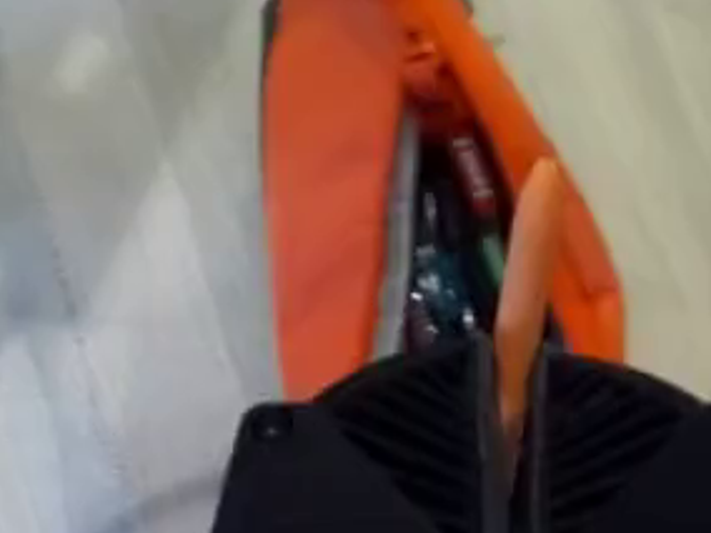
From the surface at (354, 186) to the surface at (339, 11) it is 62mm.
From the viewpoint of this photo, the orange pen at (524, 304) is 184mm away.
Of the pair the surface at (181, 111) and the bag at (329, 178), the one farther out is the surface at (181, 111).
